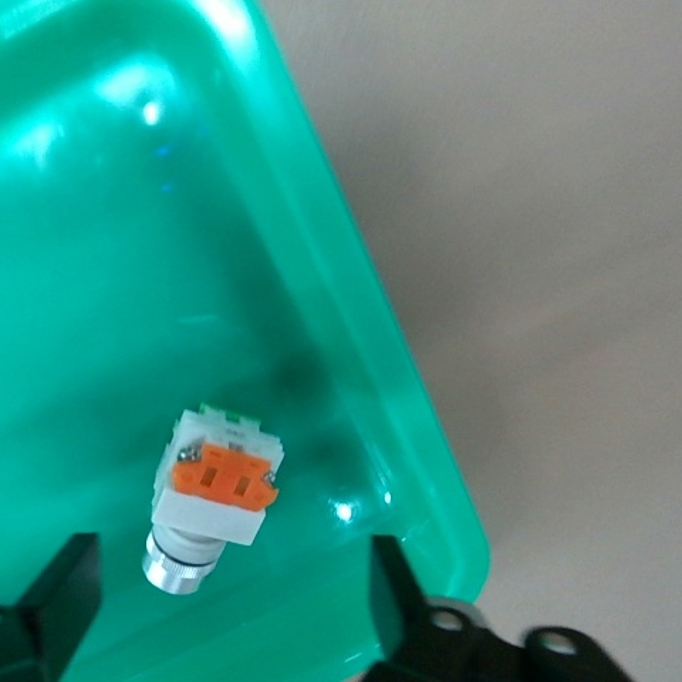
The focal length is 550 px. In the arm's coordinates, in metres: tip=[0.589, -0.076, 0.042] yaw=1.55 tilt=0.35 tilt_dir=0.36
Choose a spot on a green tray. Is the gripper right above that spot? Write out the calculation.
Green tray: at (24, 283)
Going straight down, the gripper lands at: (230, 514)
Gap right in the image ≈ -0.061 m
Gap up in the image ≈ 0.073 m
Image right, in the arm's axes = (cos(yaw), sin(yaw)) = (cos(1.55), sin(1.55)) = (0.021, 1.000)
Image up, in the arm's axes = (-sin(yaw), cos(yaw)) = (-1.000, 0.021)
Move = gap right × image right + gap up × image up = -0.061 × (0.021, 1.000) + 0.073 × (-1.000, 0.021) = (-0.074, -0.059) m
New position = tip + move = (0.589, -0.076) + (-0.074, -0.059) = (0.515, -0.135) m
Distance to move = √((-0.074)² + (-0.059)²) = 0.095 m
Lined up (within 0.02 m)? 0.095 ≥ 0.02, so no
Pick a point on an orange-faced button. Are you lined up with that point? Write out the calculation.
Orange-faced button: at (218, 485)
Going straight down, the gripper lands at: (230, 514)
Gap right in the image ≈ -0.003 m
Gap up in the image ≈ 0.011 m
Image right, in the arm's axes = (cos(yaw), sin(yaw)) = (cos(1.55), sin(1.55)) = (0.021, 1.000)
Image up, in the arm's axes = (-sin(yaw), cos(yaw)) = (-1.000, 0.021)
Move = gap right × image right + gap up × image up = -0.003 × (0.021, 1.000) + 0.011 × (-1.000, 0.021) = (-0.011, -0.003) m
New position = tip + move = (0.589, -0.076) + (-0.011, -0.003) = (0.578, -0.079) m
Distance to move = √((-0.011)² + (-0.003)²) = 0.011 m
Lined up (within 0.02 m)? 0.011 < 0.02, so yes
